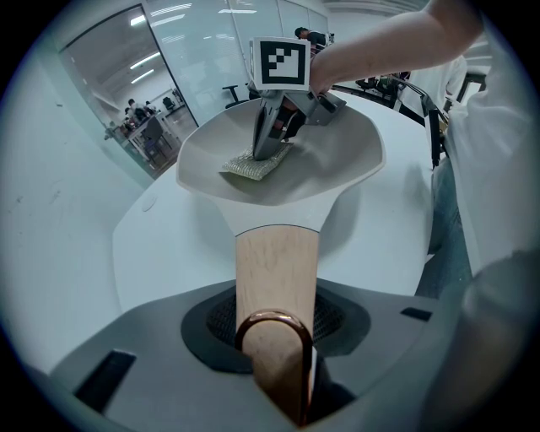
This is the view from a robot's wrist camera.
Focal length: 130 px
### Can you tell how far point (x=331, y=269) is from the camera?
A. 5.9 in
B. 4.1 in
A

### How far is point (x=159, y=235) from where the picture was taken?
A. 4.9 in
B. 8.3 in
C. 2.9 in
B

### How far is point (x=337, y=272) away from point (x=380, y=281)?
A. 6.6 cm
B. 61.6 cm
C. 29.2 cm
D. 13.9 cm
A

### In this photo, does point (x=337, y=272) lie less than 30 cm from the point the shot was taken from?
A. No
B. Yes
B

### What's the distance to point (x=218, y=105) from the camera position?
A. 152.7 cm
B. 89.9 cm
A

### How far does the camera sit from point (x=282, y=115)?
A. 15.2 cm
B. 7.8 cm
A

